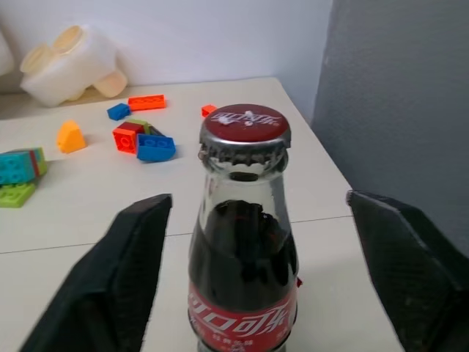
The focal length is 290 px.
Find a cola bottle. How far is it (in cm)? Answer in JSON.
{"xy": [245, 264], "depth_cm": 10.4}
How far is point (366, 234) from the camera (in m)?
0.09
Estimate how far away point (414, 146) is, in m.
0.40
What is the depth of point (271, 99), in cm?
54.1
